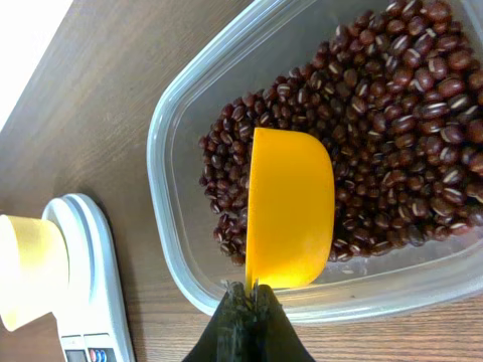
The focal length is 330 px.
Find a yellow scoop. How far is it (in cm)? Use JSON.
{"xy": [292, 175], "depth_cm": 11.6}
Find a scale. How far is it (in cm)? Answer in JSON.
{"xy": [89, 311], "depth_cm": 34.4}
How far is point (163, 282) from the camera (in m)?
0.299
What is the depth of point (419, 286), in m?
0.090
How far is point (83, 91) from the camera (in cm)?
41.7
